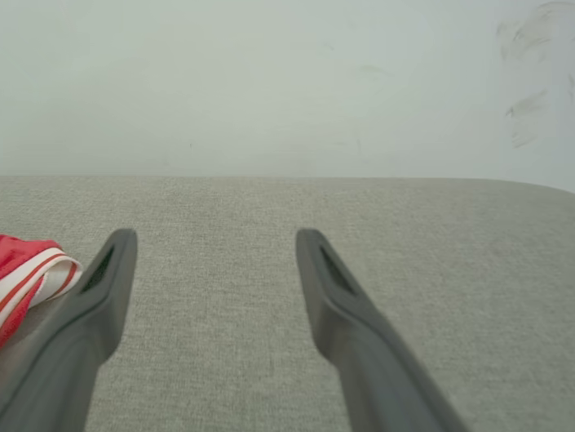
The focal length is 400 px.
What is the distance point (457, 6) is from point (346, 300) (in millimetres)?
521

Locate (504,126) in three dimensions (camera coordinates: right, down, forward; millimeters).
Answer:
(281, -118, 578)

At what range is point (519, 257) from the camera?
12.04 inches

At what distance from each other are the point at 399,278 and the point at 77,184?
0.974ft

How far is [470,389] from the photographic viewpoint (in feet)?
0.673

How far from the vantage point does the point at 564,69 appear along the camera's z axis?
1.789ft

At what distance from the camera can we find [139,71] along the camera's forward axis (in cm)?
49.4

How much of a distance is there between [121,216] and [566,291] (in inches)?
12.19

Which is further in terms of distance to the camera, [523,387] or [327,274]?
[523,387]

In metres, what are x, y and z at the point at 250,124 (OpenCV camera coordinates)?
(-0.051, -0.125, 0.546)

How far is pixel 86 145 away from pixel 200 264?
389 mm

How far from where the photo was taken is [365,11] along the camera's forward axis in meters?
0.490

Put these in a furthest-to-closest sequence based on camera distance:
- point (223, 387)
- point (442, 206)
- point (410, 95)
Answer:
point (410, 95)
point (442, 206)
point (223, 387)

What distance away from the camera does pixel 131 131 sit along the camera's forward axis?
53.3 cm

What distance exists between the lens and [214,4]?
1.533 feet

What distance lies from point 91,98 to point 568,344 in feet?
1.786

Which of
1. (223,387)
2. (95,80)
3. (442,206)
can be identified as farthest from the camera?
(95,80)

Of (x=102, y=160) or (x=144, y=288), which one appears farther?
(x=102, y=160)

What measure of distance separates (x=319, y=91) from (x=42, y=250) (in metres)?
0.408

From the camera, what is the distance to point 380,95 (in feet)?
1.781

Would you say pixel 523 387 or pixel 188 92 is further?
pixel 188 92

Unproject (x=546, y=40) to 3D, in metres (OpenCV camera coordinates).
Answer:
(0.306, -0.209, 0.525)

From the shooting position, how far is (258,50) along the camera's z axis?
19.62 inches
